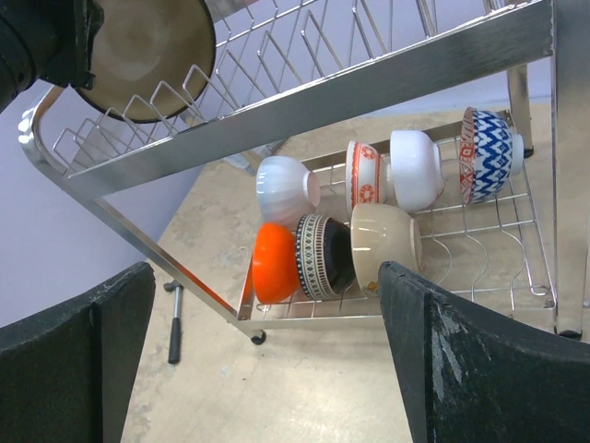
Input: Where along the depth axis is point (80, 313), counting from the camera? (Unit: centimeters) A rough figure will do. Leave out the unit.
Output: 9
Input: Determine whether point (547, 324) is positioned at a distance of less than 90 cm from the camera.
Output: yes
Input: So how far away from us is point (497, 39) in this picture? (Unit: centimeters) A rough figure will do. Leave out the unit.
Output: 20
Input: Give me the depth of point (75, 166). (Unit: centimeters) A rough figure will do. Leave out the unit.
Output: 34
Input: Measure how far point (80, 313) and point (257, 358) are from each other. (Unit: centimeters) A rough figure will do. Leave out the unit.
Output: 52
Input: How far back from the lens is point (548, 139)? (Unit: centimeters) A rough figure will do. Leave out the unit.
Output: 57
